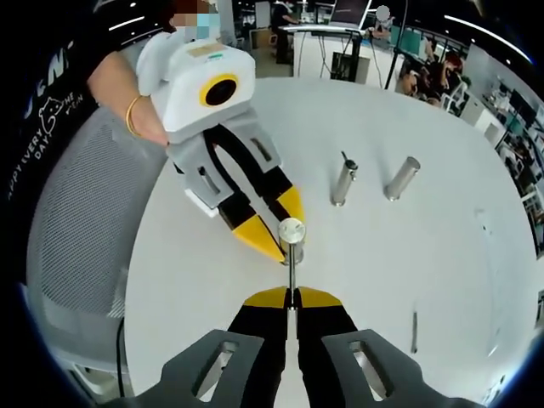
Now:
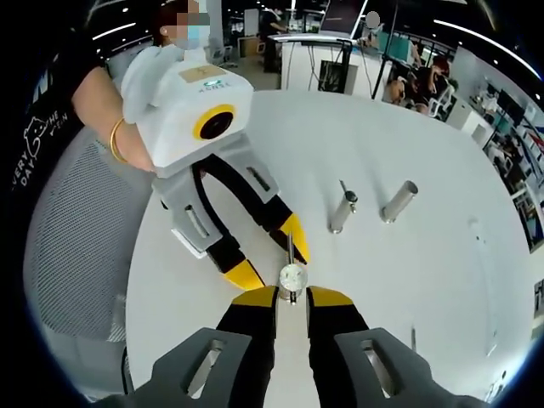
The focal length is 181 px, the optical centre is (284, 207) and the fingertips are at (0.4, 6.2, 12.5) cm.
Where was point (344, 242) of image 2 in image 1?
[346, 215]
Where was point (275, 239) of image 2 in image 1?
[274, 212]
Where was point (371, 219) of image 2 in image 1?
[374, 195]
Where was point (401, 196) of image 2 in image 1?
[404, 172]
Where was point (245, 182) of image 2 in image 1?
[248, 152]
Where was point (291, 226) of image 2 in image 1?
[290, 198]
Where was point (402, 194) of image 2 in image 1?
[405, 170]
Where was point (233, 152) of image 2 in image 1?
[239, 123]
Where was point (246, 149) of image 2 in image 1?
[252, 121]
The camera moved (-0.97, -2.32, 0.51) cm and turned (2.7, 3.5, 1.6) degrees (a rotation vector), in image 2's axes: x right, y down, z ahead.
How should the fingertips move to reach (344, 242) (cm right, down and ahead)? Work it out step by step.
Match in image 1: (346, 215)
Lens distortion: too large to triangulate
Depth by eye ≈ 19.7 cm
Right of the camera ≈ 7.0 cm
Down from the camera ≈ 4.1 cm
Offset = (right, down, depth) − fingertips = (7.0, 4.1, 19.7) − (0.4, 6.2, 12.5) = (6.6, -2.1, 7.2) cm
Would closing now pinch that exact spot? no
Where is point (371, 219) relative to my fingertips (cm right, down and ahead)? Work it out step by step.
Match in image 1: (374, 195)
Lens distortion: too large to triangulate
Depth by eye ≈ 21.4 cm
Right of the camera ≈ 11.3 cm
Down from the camera ≈ 1.6 cm
Offset = (right, down, depth) − fingertips = (11.3, 1.6, 21.4) − (0.4, 6.2, 12.5) = (10.9, -4.6, 8.9) cm
Would closing now pinch that exact spot? no
